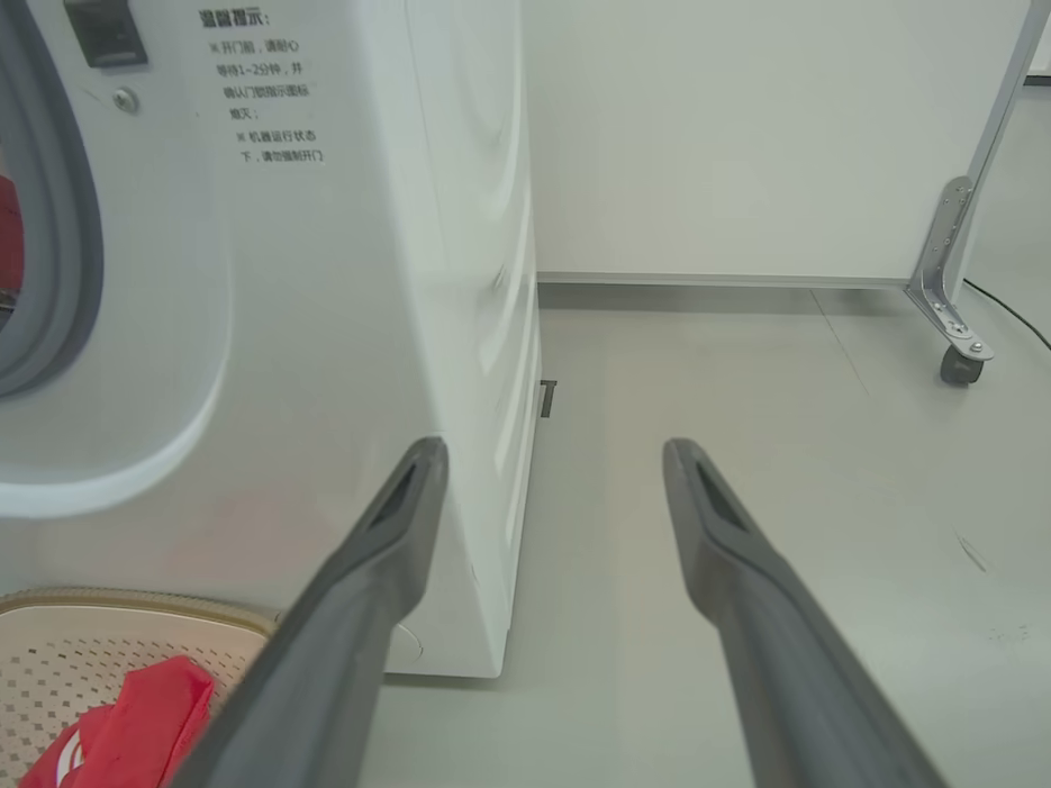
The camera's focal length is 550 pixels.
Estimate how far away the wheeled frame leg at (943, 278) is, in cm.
74.1
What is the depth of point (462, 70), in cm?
25.9
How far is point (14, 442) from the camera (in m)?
0.304
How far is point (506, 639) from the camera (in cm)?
45.9
